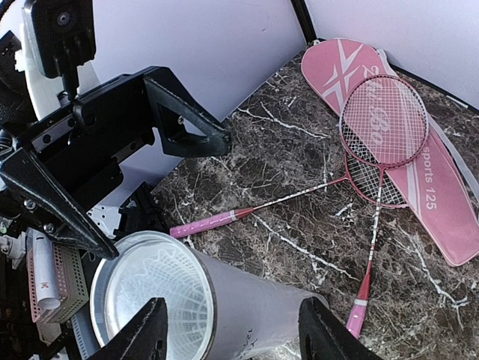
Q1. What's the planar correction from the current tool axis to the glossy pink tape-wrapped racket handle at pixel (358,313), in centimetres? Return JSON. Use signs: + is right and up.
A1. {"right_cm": 20.1, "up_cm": -25.2}

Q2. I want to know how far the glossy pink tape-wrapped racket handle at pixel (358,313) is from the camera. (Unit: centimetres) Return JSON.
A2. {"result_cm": 34.2}

